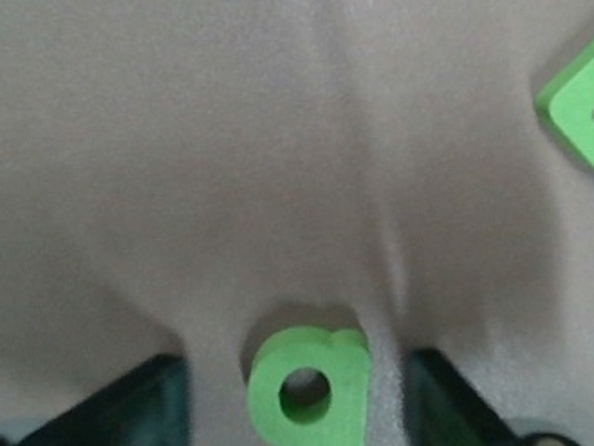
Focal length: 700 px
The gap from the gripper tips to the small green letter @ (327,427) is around 25 mm.
